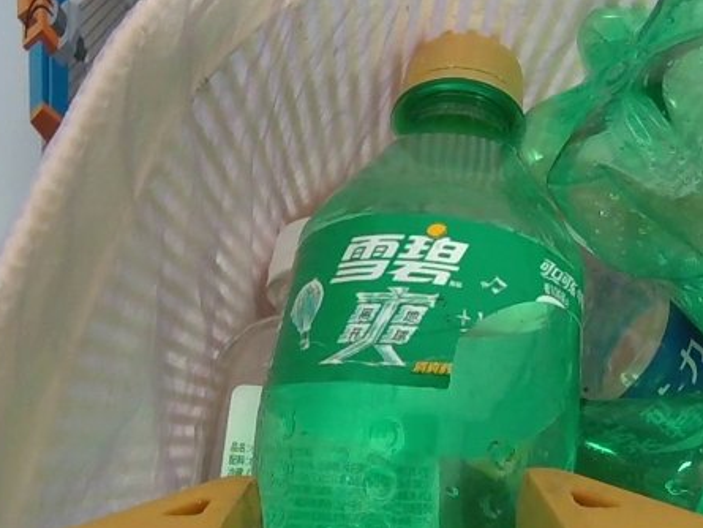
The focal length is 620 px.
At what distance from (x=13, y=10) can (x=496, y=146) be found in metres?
0.335

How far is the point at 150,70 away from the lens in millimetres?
121

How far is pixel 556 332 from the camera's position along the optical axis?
0.335ft

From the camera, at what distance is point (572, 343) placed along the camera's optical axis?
106 mm

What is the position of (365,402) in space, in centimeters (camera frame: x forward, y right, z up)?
(9.3, 0.2, -2.1)

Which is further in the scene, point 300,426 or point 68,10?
point 68,10

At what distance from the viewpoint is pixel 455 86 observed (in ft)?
0.428

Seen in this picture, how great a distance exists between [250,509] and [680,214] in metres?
0.096

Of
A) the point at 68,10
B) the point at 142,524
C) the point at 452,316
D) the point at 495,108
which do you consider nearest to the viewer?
the point at 142,524

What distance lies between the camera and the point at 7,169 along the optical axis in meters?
0.368

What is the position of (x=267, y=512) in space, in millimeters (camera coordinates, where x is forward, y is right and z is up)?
(95, -13, -38)

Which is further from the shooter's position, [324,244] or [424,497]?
[324,244]

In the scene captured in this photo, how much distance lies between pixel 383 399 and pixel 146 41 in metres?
0.078

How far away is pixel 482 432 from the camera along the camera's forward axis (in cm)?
9.1

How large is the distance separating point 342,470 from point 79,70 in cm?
41.3

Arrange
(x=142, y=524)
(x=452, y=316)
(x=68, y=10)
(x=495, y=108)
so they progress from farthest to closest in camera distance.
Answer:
(x=68, y=10), (x=495, y=108), (x=452, y=316), (x=142, y=524)

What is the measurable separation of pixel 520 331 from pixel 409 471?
0.028 metres

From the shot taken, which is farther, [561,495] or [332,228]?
[332,228]

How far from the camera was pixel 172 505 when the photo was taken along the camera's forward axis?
0.266 feet

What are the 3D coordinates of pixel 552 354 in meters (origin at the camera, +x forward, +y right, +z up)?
(0.100, 0.033, -0.015)

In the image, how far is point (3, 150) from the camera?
362 millimetres

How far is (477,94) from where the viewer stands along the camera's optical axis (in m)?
0.131

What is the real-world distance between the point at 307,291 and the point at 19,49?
1.106ft
